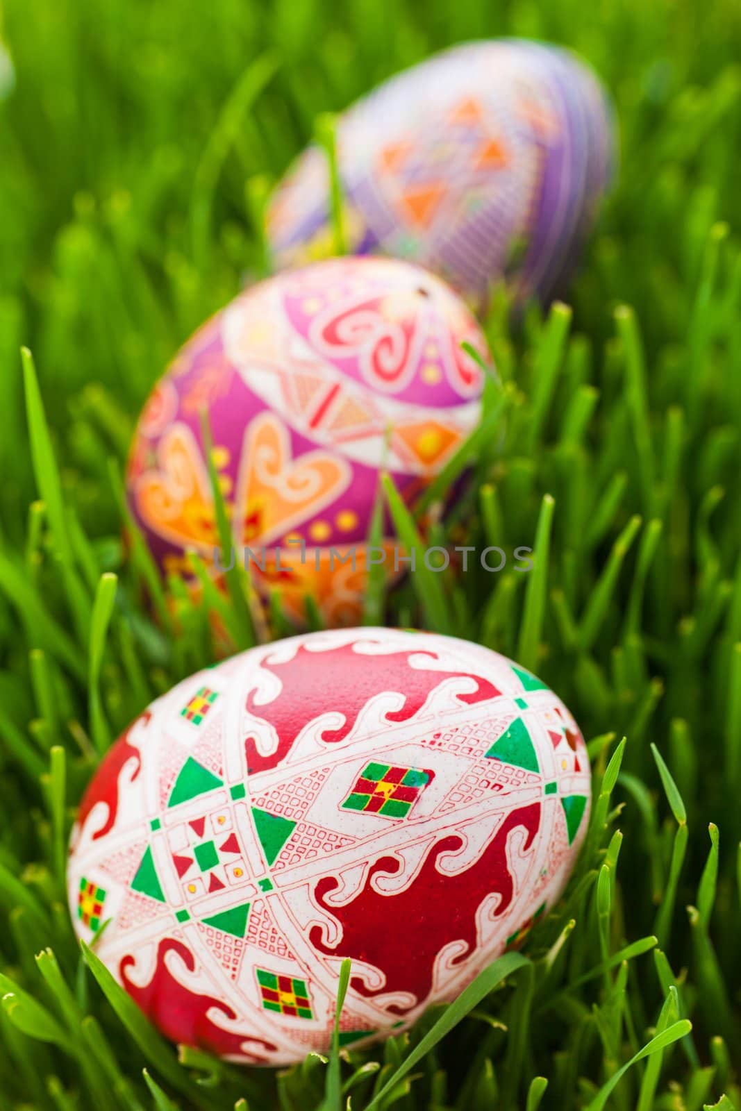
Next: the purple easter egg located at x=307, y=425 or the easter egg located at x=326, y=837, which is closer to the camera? The easter egg.
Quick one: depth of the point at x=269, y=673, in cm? Approximately 18.4 cm.
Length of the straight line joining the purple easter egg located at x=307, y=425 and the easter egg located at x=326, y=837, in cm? Approximately 5.8 cm.
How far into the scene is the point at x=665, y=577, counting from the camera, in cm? Approximately 23.3 cm.
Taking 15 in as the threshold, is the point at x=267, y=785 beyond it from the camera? No.
